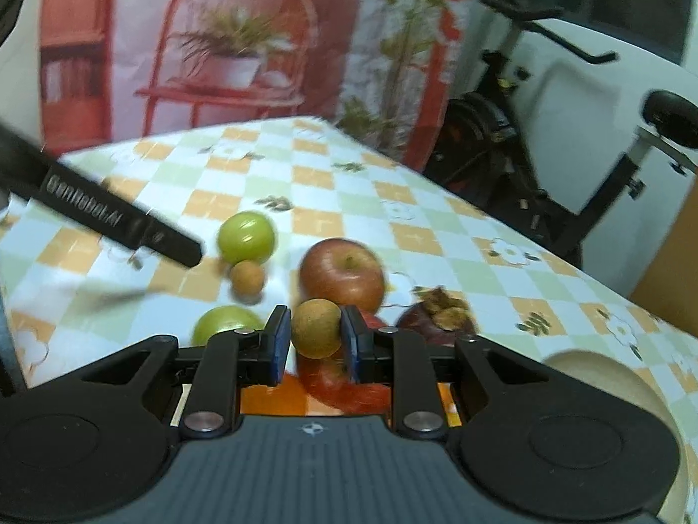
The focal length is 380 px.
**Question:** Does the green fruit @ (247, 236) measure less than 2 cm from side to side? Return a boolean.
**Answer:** False

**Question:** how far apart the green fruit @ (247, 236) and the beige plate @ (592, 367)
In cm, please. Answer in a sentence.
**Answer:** The Euclidean distance from the green fruit @ (247, 236) to the beige plate @ (592, 367) measures 30.8 cm.

